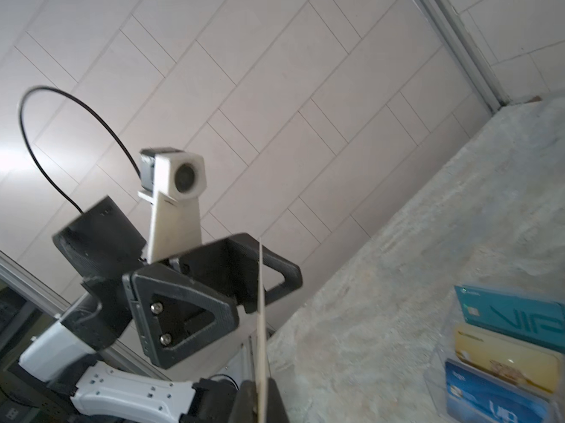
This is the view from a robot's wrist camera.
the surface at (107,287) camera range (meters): 0.281
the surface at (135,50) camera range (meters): 0.592
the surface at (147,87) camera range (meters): 0.607
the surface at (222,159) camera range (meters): 0.659
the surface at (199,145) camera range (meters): 0.645
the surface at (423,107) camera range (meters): 0.710
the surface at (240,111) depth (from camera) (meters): 0.647
